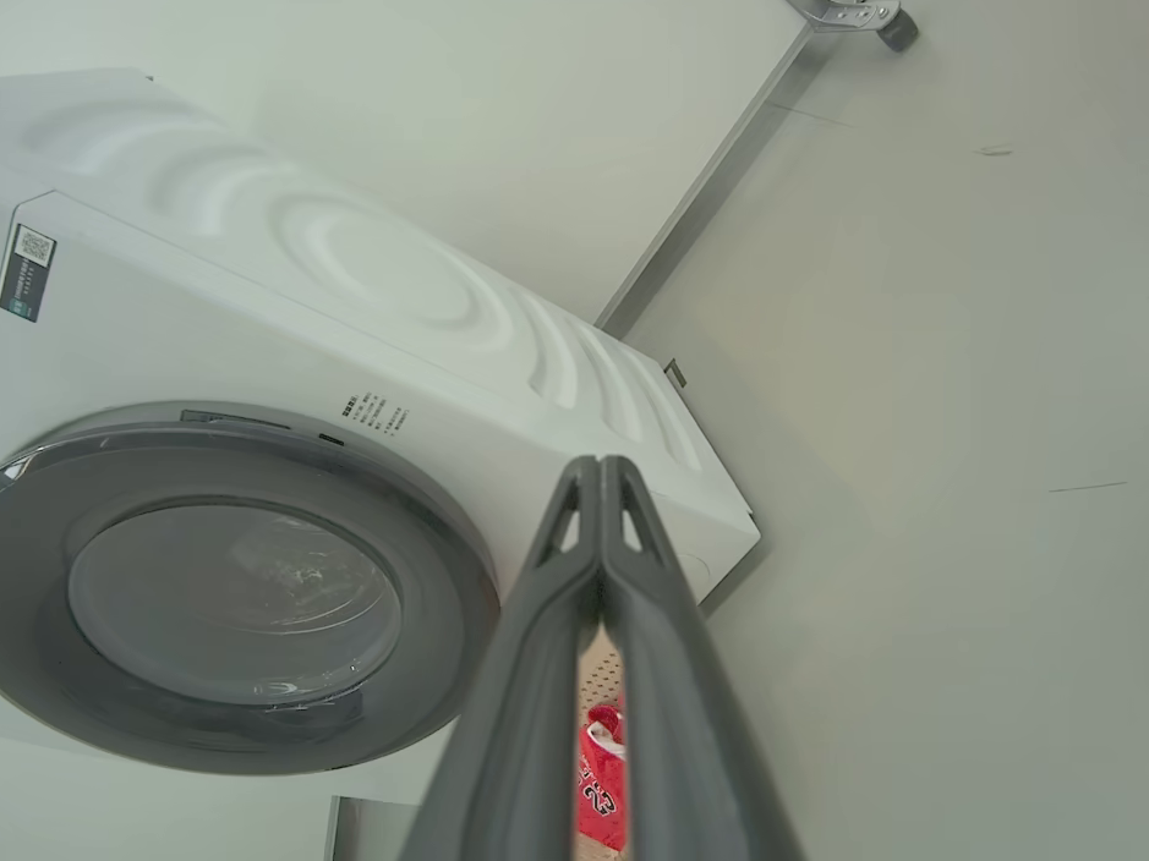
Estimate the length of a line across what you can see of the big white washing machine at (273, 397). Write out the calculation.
Physical size ≈ 59.4 cm
Opposite edges: (216, 772), (308, 173)
Apparent size = √((308 - 216)² + (772 - 173)²) = 606 px
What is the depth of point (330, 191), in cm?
60.7
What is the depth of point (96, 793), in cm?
101.6
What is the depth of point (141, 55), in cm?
72.0
